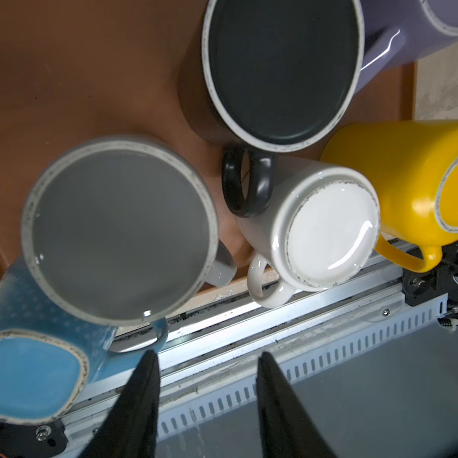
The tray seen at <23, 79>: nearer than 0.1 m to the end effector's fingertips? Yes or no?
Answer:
no
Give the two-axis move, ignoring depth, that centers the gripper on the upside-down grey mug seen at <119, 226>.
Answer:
left 0.037 m and up 0.040 m
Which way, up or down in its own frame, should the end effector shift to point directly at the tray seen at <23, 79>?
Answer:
up
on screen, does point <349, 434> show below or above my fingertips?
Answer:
below
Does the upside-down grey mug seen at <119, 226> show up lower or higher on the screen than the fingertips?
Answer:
higher
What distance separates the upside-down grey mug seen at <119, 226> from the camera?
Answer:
~0.102 m
